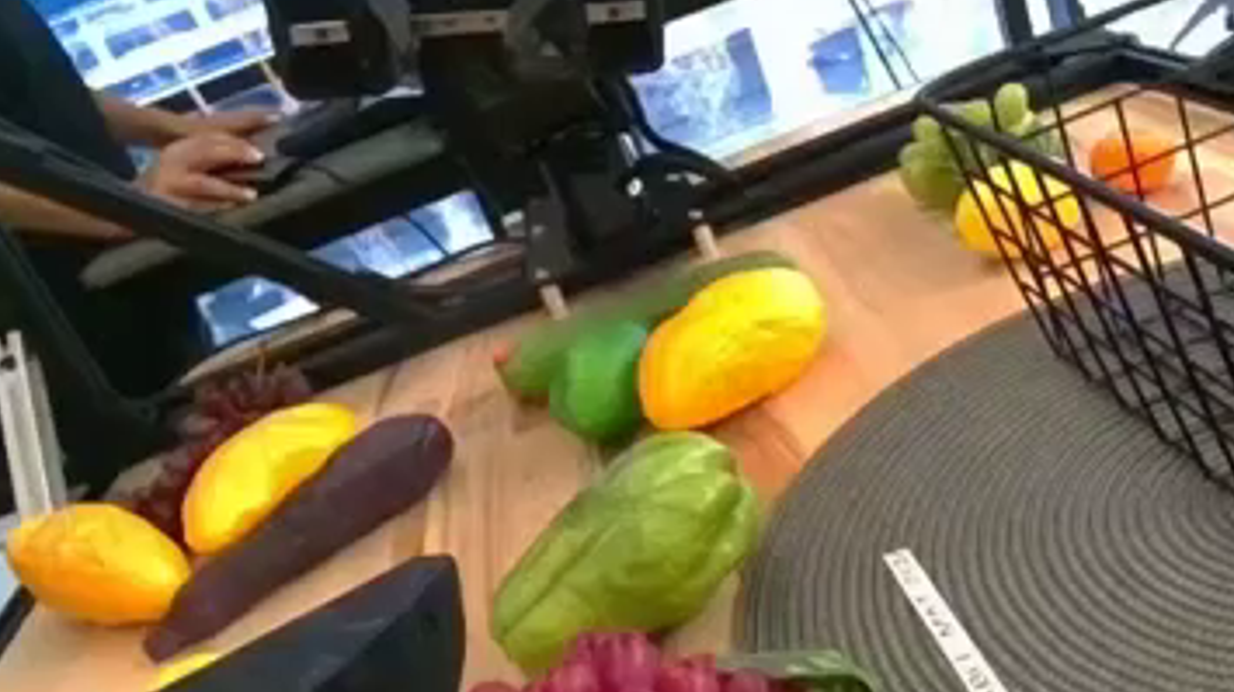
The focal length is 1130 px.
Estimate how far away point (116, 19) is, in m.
3.00
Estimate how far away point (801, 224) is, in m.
0.73
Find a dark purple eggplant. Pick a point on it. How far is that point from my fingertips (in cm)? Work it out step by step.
Where the fingertips would meet: at (875, 599), depth ~ 10.9 cm
Dark purple eggplant: at (377, 474), depth ~ 54.0 cm
Forward = object depth - fingertip depth = 54.0 - 10.9 = 43.1 cm
Right of the fingertips ~ -19.7 cm
Down from the fingertips ~ 1.4 cm
Total distance = sqrt(forward**2 + right**2 + down**2) = sqrt(43.1**2 + (-19.7)**2 + 1.4**2) = 47.4 cm
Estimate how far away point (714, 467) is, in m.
0.40
